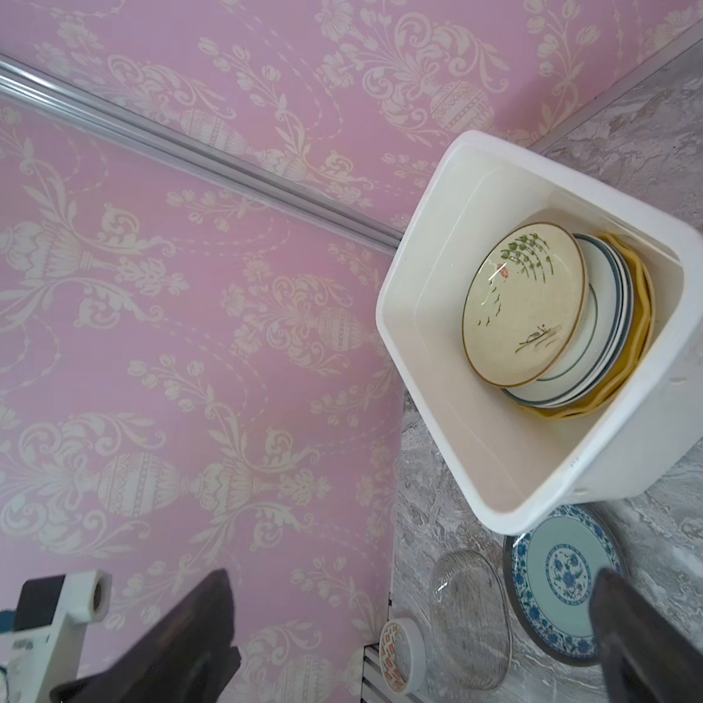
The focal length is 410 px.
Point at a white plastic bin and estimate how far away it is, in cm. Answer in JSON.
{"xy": [525, 464], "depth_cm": 38.0}
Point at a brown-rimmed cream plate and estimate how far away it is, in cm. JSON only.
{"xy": [525, 296], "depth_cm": 48.8}
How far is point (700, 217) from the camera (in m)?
0.39
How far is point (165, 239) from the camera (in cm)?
64.4
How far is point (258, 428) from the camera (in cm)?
67.9
